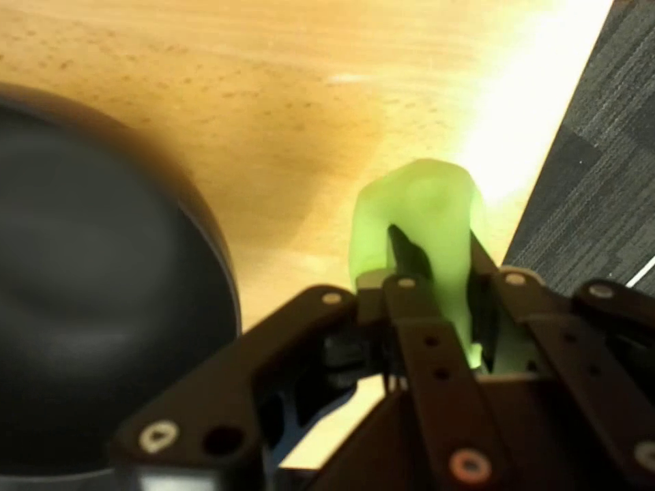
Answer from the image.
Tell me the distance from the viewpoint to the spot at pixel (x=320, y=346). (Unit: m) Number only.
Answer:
0.112
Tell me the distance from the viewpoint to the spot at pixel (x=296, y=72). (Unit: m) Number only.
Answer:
0.210
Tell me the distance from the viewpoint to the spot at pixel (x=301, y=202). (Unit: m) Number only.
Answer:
0.240
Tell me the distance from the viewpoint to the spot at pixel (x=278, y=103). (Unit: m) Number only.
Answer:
0.216
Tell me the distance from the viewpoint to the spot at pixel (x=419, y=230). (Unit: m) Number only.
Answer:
0.148
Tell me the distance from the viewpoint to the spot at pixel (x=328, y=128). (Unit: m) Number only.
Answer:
0.222
